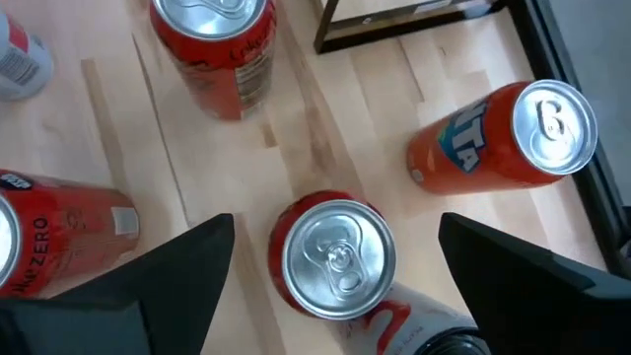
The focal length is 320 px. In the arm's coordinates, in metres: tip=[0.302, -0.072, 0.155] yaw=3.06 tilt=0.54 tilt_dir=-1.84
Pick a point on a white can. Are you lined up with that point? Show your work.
White can: at (25, 54)
Going straight down, the gripper lands at: (325, 229)
Gap right in the image ≈ -0.198 m
Gap up in the image ≈ 0.116 m
Image right, in the arm's axes = (cos(yaw), sin(yaw)) = (cos(3.06), sin(3.06)) = (-0.997, 0.082)
Image up, in the arm's axes = (-sin(yaw), cos(yaw)) = (-0.082, -0.997)
Move = gap right * image right + gap up * image up = -0.198 * (-0.997, 0.082) + 0.116 * (-0.082, -0.997) = (0.188, -0.132) m
New position = tip + move = (0.302, -0.072) + (0.188, -0.132) = (0.490, -0.204) m
Length of the move = sqrt(0.188^2 + (-0.132)^2) = 0.230 m
Lined up (within 0.02 m)? 0.230 >= 0.02, so no
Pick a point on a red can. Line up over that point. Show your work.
Red can: at (69, 221)
Going straight down, the gripper lands at: (325, 229)
Gap right in the image ≈ -0.124 m
Gap up in the image ≈ 0.003 m
Image right, in the arm's axes = (cos(yaw), sin(yaw)) = (cos(3.06), sin(3.06)) = (-0.997, 0.082)
Image up, in the arm's axes = (-sin(yaw), cos(yaw)) = (-0.082, -0.997)
Move = gap right * image right + gap up * image up = -0.124 * (-0.997, 0.082) + 0.003 * (-0.082, -0.997) = (0.123, -0.013) m
New position = tip + move = (0.302, -0.072) + (0.123, -0.013) = (0.425, -0.085) m
Length of the move = sqrt(0.123^2 + (-0.013)^2) = 0.124 m
Lined up before moving (within 0.02 m)? 0.124 >= 0.02, so no
